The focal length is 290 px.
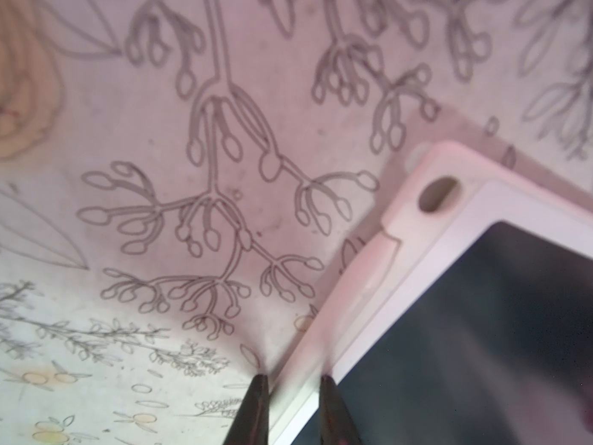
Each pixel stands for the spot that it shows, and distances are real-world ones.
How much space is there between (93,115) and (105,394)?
0.315ft

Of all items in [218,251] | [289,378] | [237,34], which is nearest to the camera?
[237,34]

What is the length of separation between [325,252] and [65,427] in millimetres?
128

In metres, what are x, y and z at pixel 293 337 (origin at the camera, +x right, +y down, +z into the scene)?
(-0.001, 0.033, 0.087)

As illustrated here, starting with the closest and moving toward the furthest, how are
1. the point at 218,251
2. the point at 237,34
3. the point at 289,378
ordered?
the point at 237,34, the point at 218,251, the point at 289,378

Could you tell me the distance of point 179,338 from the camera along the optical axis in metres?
0.084

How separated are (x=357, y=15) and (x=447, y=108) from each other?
21 millimetres

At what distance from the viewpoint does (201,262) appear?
68 mm

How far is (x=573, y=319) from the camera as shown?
83mm

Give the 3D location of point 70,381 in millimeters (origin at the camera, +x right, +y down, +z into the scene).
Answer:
(-74, 49, 95)

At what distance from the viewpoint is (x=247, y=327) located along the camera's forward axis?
83mm

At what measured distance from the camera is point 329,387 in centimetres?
8.5

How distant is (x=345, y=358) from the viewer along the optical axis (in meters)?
0.087

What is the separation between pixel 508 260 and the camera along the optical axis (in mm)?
67

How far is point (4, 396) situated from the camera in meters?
0.098

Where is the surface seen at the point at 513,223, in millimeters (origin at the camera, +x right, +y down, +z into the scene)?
(47, 0, 61)

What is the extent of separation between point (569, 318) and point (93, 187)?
0.127 meters

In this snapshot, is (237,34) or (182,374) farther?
(182,374)

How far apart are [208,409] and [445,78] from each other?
12.5cm

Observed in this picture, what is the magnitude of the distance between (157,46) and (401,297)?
7.1cm

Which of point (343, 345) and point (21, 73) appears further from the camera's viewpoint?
point (343, 345)

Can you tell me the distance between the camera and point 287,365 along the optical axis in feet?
0.307
